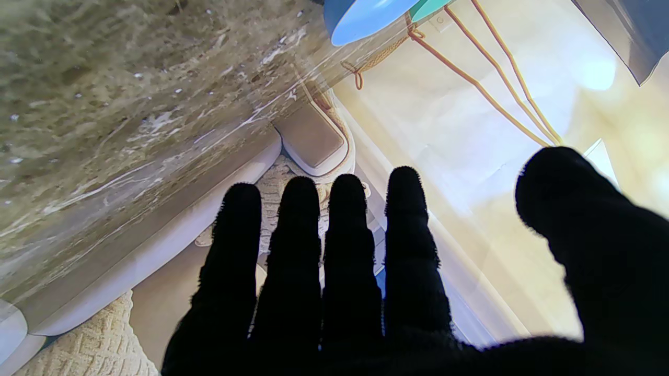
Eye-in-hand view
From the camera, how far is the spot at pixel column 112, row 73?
4.8in.
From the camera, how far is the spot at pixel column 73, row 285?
18.4in.
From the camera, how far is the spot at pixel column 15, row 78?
3.7in.
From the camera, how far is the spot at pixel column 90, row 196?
9.1in.
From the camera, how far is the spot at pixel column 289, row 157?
20.8in.
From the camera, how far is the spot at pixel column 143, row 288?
19.6in.
